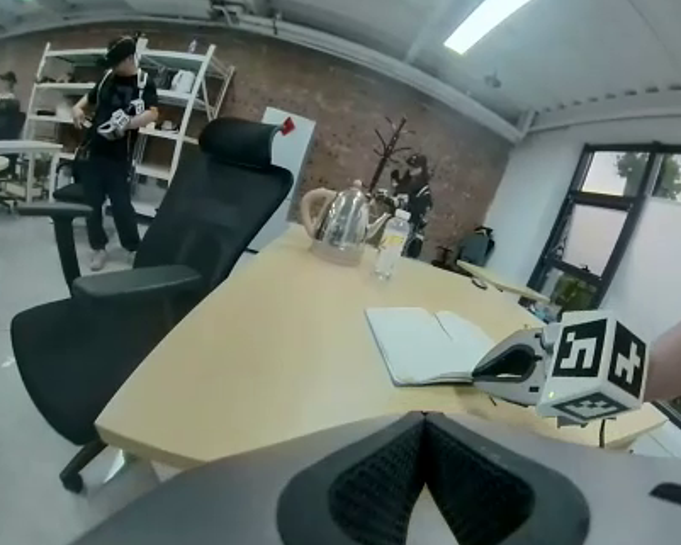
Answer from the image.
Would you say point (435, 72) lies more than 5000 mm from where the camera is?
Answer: No
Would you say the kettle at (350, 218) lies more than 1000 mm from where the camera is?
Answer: No
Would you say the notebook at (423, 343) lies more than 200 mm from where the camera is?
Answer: Yes
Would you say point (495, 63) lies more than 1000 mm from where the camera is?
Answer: Yes
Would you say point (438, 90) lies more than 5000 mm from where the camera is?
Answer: No
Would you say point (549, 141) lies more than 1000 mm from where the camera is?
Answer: Yes
